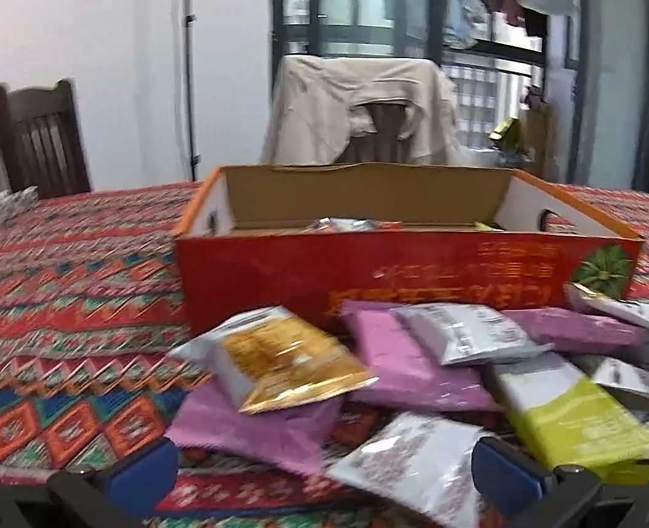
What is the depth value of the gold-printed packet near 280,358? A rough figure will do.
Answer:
0.19 meters.
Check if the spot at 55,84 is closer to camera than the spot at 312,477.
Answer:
No.
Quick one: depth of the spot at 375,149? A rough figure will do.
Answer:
1.30 meters.
